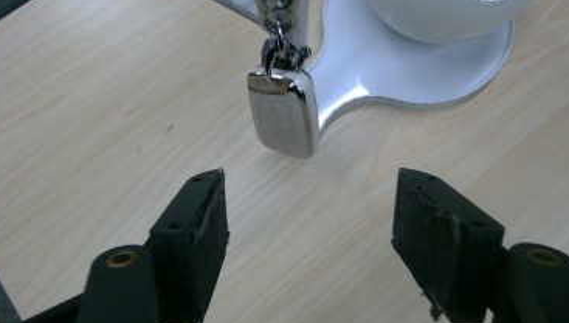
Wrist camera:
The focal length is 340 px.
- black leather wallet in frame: False
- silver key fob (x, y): (282, 111)
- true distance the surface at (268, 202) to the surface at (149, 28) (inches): 8.1
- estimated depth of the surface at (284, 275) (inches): 10.6
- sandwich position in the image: Not in this picture
